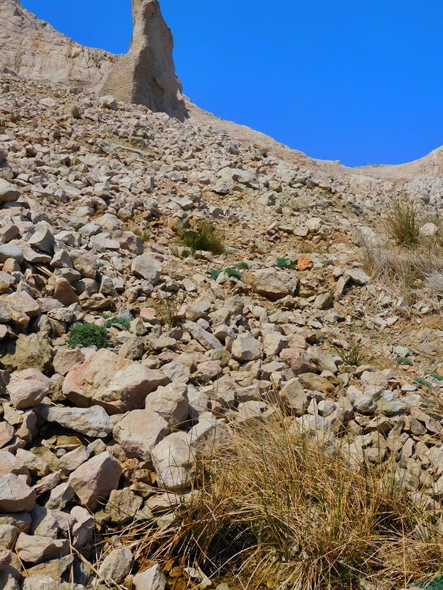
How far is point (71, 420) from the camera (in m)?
3.13
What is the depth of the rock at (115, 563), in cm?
232.0
